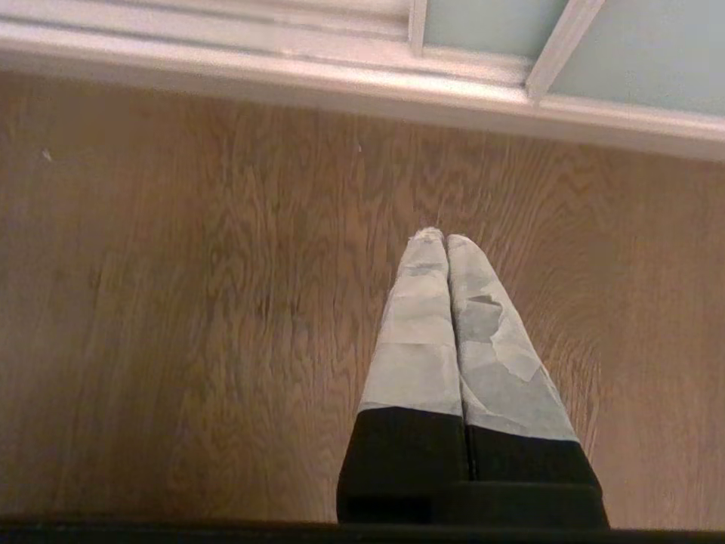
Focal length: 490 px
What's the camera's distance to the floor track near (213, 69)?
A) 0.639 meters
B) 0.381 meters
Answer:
A
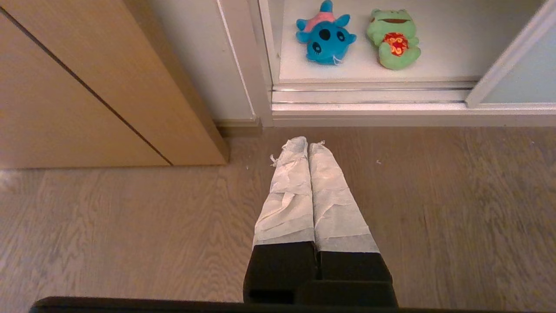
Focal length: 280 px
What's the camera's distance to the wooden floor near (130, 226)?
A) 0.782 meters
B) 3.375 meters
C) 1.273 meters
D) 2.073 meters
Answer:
A
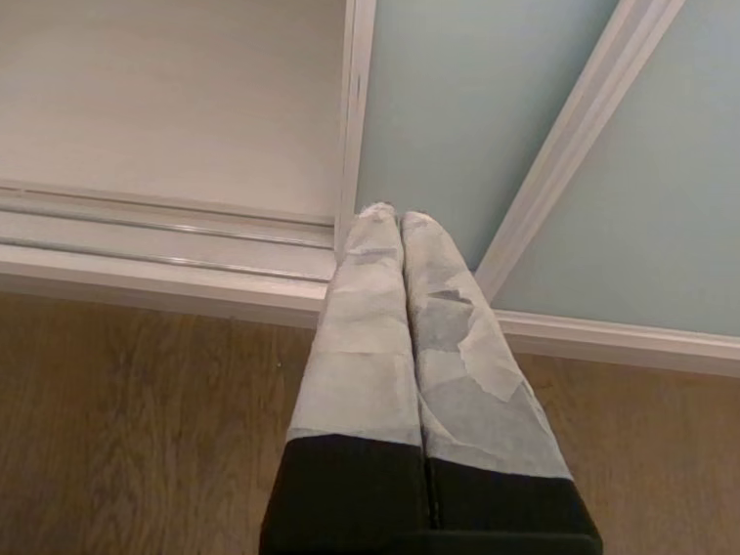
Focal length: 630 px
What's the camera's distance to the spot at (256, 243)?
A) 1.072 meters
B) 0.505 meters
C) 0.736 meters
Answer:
C
